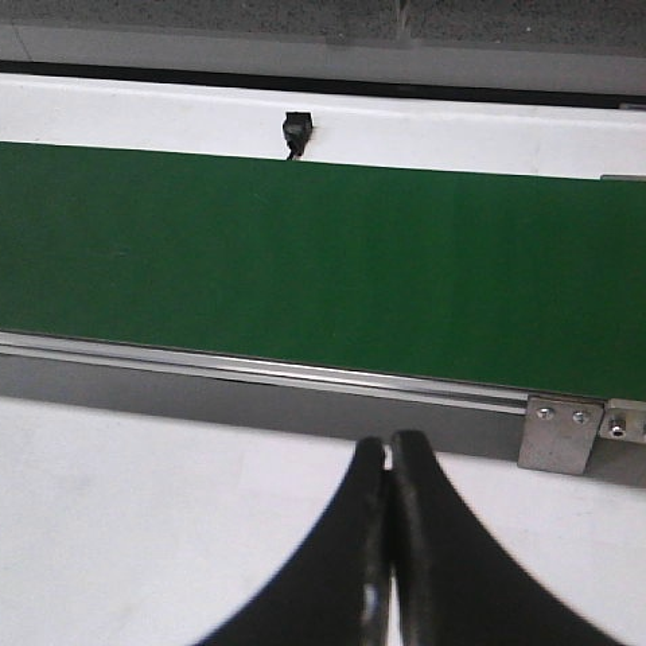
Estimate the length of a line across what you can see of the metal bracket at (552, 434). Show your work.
Real size ≈ 3.3 cm
Endpoints: (524, 430), (594, 441)
Size in the image = √((594 - 524)² + (441 - 430)²) = 71 px
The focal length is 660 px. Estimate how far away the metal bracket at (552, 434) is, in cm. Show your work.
Depth = focal length · real size / size in the image = 660 · 3.3 / 71 = 30.7 cm
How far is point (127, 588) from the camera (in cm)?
32.5
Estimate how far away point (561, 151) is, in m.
0.511
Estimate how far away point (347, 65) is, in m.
0.561
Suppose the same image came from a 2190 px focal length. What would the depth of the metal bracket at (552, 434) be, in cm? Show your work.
Depth = focal length · real size / size in the image = 2190 · 3.3 / 71 = 101.8 cm
